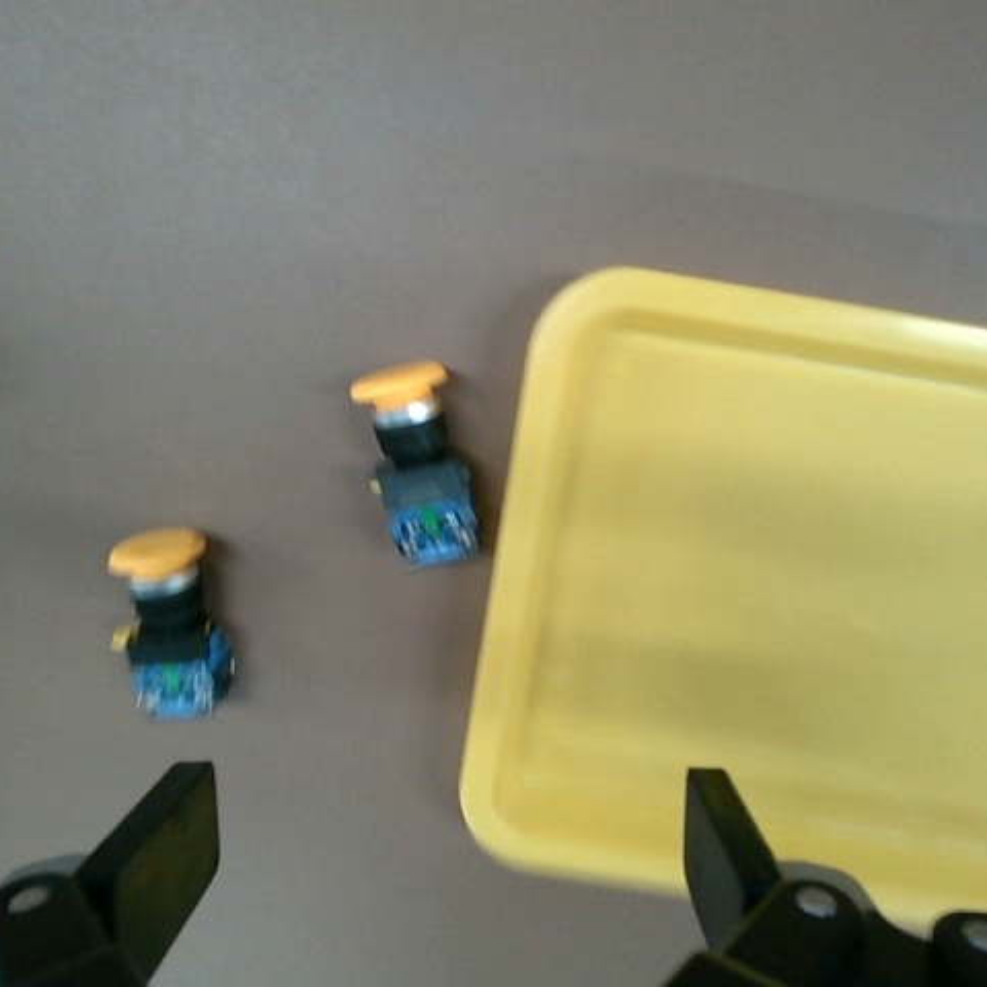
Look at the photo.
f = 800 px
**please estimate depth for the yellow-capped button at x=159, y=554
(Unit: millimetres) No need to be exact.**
328 millimetres

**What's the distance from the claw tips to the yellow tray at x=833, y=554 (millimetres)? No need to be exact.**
238 millimetres

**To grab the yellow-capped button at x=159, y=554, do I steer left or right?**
left

